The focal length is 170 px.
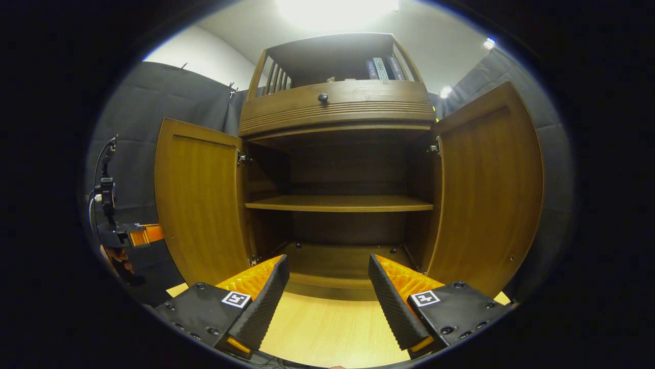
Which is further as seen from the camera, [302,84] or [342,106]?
[302,84]

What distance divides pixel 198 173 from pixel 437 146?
0.585m

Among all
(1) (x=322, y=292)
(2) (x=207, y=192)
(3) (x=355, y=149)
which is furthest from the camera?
(3) (x=355, y=149)

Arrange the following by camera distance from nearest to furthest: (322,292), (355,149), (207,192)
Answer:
(207,192) → (322,292) → (355,149)

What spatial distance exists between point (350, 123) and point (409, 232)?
0.538 m

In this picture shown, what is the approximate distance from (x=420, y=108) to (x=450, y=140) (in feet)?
0.404

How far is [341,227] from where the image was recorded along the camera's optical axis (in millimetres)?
782

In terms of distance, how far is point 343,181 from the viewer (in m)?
0.733

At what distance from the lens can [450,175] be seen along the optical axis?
0.284m

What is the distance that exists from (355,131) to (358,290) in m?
0.609

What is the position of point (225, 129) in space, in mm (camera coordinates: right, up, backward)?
(-741, 480, -941)

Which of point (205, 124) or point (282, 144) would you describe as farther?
point (205, 124)

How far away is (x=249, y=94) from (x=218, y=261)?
1.989 ft

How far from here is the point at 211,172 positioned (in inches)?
13.72

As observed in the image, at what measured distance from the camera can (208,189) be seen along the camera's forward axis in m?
0.341

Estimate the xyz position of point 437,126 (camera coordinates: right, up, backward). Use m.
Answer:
(0.259, 0.165, -0.301)

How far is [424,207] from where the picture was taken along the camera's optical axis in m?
0.361

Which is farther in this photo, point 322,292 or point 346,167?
point 346,167

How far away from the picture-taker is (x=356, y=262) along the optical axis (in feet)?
1.935

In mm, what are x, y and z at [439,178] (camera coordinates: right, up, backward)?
(265, 28, -326)

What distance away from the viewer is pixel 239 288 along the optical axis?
78mm

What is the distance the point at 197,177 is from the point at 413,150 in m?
0.664

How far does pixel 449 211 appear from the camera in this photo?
286mm
